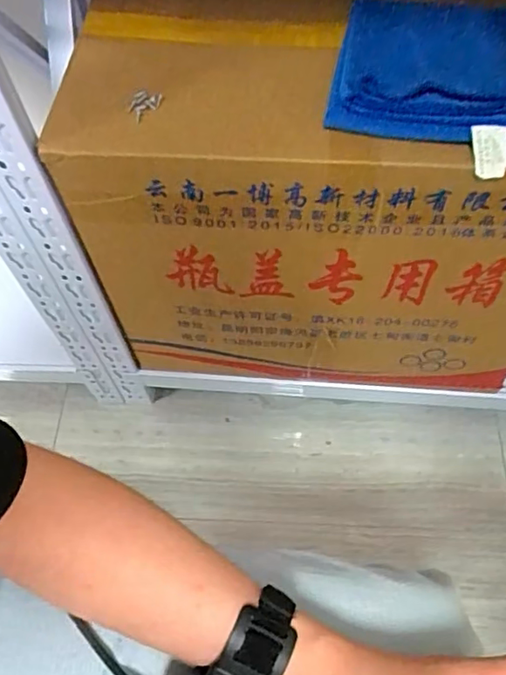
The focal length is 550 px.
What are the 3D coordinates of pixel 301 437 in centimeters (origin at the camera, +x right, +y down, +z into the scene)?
(8.8, 18.3, 99.8)

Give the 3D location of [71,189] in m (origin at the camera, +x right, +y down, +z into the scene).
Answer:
(-0.186, -0.152, 0.574)

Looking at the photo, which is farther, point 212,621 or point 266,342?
point 266,342

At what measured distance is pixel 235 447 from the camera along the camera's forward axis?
99.7cm

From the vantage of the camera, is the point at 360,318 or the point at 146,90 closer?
the point at 146,90

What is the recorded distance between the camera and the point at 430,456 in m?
0.980

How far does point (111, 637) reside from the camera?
0.333 m

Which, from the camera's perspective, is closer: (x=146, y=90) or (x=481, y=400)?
(x=146, y=90)

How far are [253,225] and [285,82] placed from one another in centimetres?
13.6

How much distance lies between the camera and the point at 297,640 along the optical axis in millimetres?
307

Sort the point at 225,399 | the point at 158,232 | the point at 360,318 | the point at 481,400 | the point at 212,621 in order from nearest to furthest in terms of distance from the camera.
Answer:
the point at 212,621 < the point at 158,232 < the point at 360,318 < the point at 481,400 < the point at 225,399

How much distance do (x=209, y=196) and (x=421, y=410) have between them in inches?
25.56

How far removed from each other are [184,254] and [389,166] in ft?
0.814

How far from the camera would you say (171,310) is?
74.4 cm

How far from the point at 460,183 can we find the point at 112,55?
39.1cm

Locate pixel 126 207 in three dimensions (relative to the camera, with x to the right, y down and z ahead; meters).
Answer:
(-0.131, -0.135, 0.582)

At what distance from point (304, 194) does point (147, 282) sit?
0.838ft

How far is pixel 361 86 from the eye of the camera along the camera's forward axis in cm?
51.4

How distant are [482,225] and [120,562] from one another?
0.451 m

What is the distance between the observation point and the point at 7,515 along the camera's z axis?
0.977ft

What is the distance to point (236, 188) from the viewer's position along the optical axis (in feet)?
1.753

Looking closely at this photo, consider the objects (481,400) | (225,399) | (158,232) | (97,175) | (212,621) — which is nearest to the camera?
(212,621)

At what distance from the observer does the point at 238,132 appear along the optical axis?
0.509 meters
